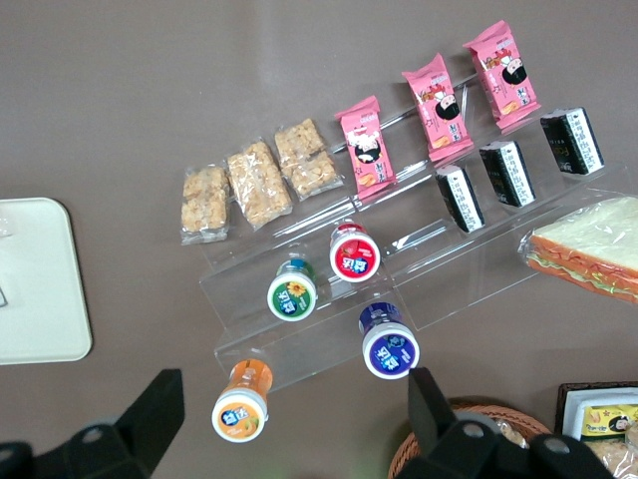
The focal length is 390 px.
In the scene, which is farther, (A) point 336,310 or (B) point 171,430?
(A) point 336,310

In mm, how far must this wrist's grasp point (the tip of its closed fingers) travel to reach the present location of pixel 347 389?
523

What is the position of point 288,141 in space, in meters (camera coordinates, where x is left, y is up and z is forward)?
(0.048, 0.137, 0.533)

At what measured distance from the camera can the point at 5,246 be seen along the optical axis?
59.1 cm

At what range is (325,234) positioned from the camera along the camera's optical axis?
586 millimetres

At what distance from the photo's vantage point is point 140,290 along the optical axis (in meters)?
0.606

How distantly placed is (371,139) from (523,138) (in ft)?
0.771

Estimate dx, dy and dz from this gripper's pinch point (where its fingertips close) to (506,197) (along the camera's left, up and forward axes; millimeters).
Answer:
(-224, 104, 291)

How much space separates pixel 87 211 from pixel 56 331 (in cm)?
20.9

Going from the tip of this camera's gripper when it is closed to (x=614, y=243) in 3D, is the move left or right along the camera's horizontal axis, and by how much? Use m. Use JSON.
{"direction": "right", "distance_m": 0.301}

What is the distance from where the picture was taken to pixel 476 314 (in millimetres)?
614

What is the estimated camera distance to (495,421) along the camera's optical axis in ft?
1.994

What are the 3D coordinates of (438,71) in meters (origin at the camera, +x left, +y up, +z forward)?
(-0.145, 0.213, 0.482)

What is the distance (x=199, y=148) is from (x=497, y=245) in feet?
1.552

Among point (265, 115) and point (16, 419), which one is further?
point (16, 419)

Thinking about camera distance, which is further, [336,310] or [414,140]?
[336,310]

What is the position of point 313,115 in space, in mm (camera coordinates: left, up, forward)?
(14, 180, 554)

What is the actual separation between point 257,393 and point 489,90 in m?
0.462

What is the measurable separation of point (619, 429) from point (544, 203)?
40.6 centimetres

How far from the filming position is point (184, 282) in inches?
23.75

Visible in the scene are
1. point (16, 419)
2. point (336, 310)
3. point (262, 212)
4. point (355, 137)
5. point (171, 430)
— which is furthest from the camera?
point (16, 419)

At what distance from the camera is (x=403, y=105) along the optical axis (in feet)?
1.807

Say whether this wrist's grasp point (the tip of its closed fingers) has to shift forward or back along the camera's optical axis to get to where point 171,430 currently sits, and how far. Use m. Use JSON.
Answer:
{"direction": "back", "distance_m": 0.027}

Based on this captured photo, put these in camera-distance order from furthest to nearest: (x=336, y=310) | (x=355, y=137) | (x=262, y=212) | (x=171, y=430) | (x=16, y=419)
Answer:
(x=16, y=419) → (x=336, y=310) → (x=262, y=212) → (x=355, y=137) → (x=171, y=430)

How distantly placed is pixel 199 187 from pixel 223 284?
0.159 m

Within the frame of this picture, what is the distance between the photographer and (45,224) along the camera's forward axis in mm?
584

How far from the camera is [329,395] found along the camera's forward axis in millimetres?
640
